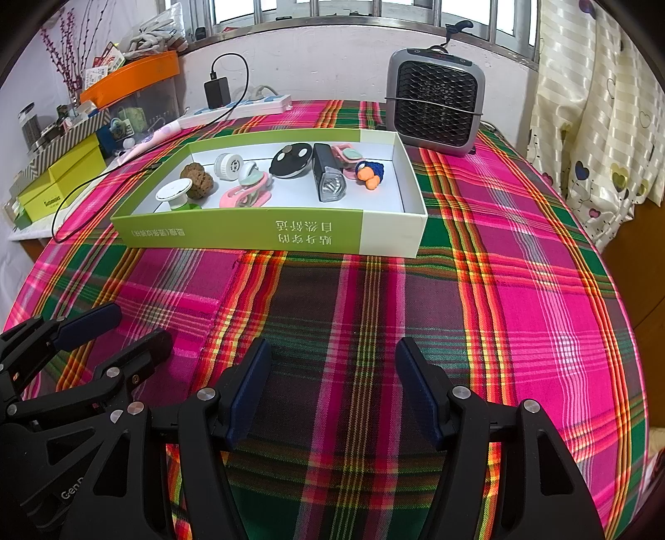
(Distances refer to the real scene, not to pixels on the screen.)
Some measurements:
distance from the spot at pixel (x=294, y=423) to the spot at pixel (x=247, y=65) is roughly 681 mm
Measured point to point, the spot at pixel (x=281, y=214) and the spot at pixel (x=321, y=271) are 42 mm apart.
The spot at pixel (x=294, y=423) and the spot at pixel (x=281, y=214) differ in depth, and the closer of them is the spot at pixel (x=294, y=423).
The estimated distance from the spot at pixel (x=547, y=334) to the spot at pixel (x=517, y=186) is 209 mm.
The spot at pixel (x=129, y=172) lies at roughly 296 mm from the camera.
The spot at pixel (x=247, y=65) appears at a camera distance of 425 mm.
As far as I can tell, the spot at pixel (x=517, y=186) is 237 mm from the camera.
